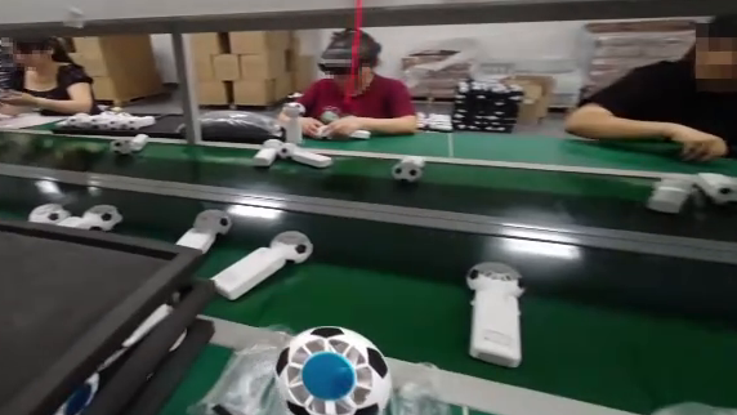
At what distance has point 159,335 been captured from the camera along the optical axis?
371 millimetres

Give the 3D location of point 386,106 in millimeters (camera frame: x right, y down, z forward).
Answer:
(63, -499, 1499)

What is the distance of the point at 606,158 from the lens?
1.346 metres

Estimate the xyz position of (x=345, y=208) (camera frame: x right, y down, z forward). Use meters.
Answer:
(-0.051, 0.002, 0.835)

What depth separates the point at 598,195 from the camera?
124.6 centimetres

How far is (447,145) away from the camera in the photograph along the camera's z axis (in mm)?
1325

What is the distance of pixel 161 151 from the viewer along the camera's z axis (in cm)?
132.2

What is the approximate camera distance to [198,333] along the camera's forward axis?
46.0 cm

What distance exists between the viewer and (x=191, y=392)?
41.6cm

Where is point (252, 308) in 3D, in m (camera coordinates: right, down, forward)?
(-0.153, 0.174, 0.539)

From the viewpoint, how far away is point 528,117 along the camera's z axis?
4729 mm

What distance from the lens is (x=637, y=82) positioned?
1.431 metres
